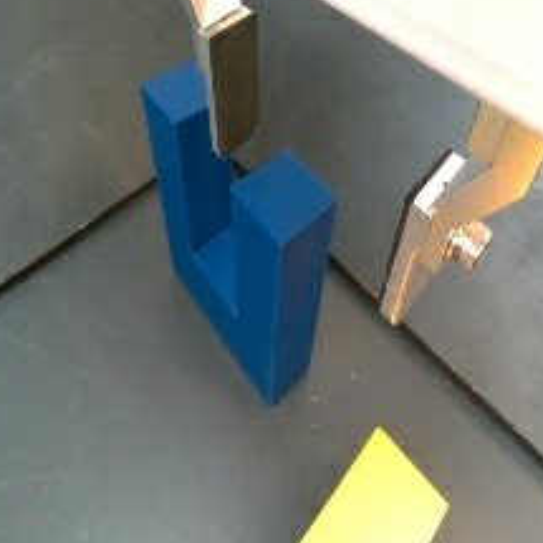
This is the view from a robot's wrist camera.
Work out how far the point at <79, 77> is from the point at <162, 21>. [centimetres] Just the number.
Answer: 7.0
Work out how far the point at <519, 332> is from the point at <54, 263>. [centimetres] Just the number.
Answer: 28.4
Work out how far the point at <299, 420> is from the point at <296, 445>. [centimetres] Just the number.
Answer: 1.1
